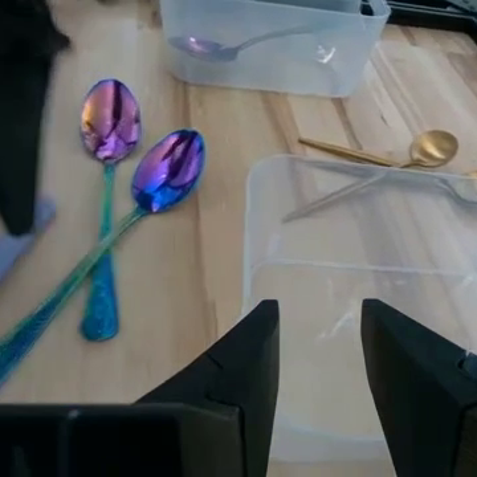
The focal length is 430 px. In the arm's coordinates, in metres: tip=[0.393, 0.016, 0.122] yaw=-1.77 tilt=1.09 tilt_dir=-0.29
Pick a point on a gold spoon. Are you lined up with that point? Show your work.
Gold spoon: pixel (435, 146)
Where the gripper would land if lowered vertically: (256, 457)
Error right in the picture ~ 0.140 m
Error up in the picture ~ 0.252 m
Picture right, in the arm's axes = (cos(yaw), sin(yaw)) = (cos(-1.77), sin(-1.77)) = (-0.198, -0.980)
Picture up, in the arm's axes = (-sin(yaw), cos(yaw)) = (0.980, -0.198)
Move = error right * picture right + error up * picture up = 0.140 * (-0.198, -0.980) + 0.252 * (0.980, -0.198) = (0.219, -0.187) m
Target = tip + move = (0.393, 0.016) + (0.219, -0.187) = (0.612, -0.171) m
Length of the move = sqrt(0.219**2 + (-0.187)**2) = 0.288 m
Lined up (within 0.02 m)? 0.288 >= 0.02, so no
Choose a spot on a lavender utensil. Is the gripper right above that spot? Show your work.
Lavender utensil: pixel (170, 170)
Where the gripper would land if lowered vertically: (256, 457)
Error right in the picture ~ -0.070 m
Error up in the picture ~ 0.165 m
Picture right, in the arm's axes = (cos(yaw), sin(yaw)) = (cos(-1.77), sin(-1.77)) = (-0.198, -0.980)
Picture up, in the arm's axes = (-sin(yaw), cos(yaw)) = (0.980, -0.198)
Move = error right * picture right + error up * picture up = -0.070 * (-0.198, -0.980) + 0.165 * (0.980, -0.198) = (0.176, 0.036) m
Target = tip + move = (0.393, 0.016) + (0.176, 0.036) = (0.569, 0.052) m
Length of the move = sqrt(0.176**2 + 0.036**2) = 0.180 m
Lined up (within 0.02 m)? 0.180 >= 0.02, so no
